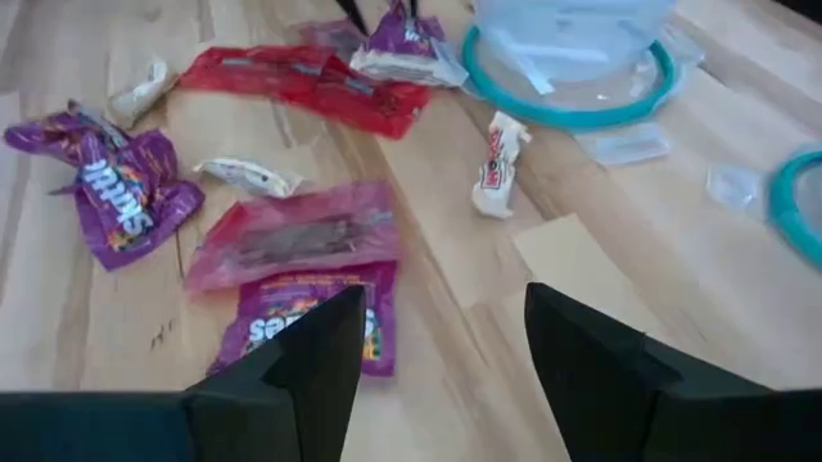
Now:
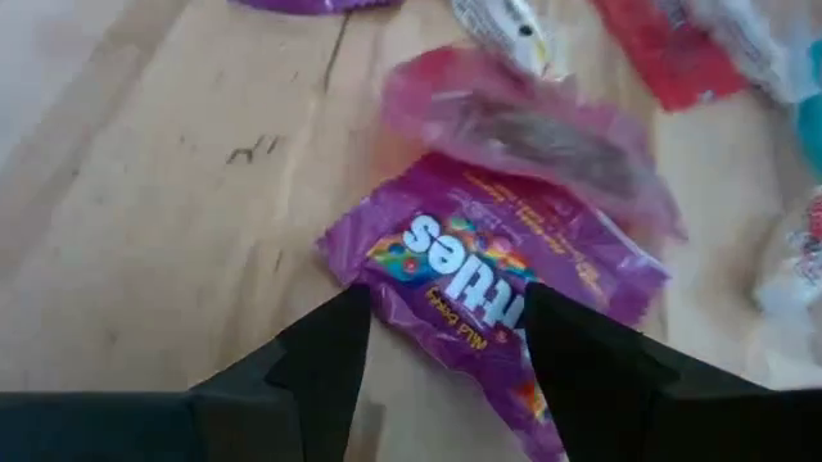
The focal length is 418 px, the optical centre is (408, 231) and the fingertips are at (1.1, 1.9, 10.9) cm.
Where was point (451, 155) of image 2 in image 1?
[246, 281]
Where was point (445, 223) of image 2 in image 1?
[265, 316]
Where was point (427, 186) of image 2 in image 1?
[251, 304]
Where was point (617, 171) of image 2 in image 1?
[343, 231]
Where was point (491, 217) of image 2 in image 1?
[287, 294]
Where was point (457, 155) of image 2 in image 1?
[247, 280]
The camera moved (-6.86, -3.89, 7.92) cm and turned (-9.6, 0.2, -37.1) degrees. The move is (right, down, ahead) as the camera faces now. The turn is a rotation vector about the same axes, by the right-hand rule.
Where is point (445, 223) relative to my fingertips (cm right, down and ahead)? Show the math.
In image 1: (265, 316)
Lens distortion: small
Corrected for the turn = (265, 316) rotated by (9.6, -0.2, 37.1) degrees = (263, 146)
Disparity in x = 263 - 445 = -182 px
Pixels from centre = 263 - 408 = -145 px
Depth = (focal length * move right - pixels from centre * move ahead) / disparity = (418 * (-6.86) - (-145) * 7.92) / (-182) = (-2867.48 - (-1148.4)) / (-182) = -1719.08 / (-182) = 9.4 cm
Right of the camera = (x - centre x) * depth / focal length = (445 - 408) * 9.4 / 418 = 0.8 cm
Down from the camera = (y - centre y) * depth / focal length = (223 - 231) * 9.4 / 418 = -0.2 cm
Offset = (right, down, depth) - fingertips = (0.8, -0.2, 9.4) - (1.1, 1.9, 10.9) = (-0.3, -2.1, -1.5) cm
Between the fingers? no
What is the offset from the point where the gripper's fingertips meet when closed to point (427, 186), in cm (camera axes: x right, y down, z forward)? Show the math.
In image 1: (251, 304)
Lens distortion: small
Corrected for the turn = (251, 304) rotated by (9.6, -0.2, 37.1) degrees = (258, 128)
Disparity in x = 258 - 427 = -169 px
Pixels from centre = 258 - 408 = -150 px
Depth = (focal length * move right - pixels from centre * move ahead) / disparity = (418 * (-6.86) - (-150) * 7.92) / (-169) = (-2867.48 - (-1188)) / (-169) = -1679.48 / (-169) = 9.9 cm
Right of the camera = (x - centre x) * depth / focal length = (427 - 408) * 9.9 / 418 = 0.5 cm
Down from the camera = (y - centre y) * depth / focal length = (186 - 231) * 9.9 / 418 = -1.1 cm
Offset = (right, down, depth) - fingertips = (0.5, -1.1, 9.9) - (1.1, 1.9, 10.9) = (-0.6, -3.0, -1.0) cm
Between the fingers? no
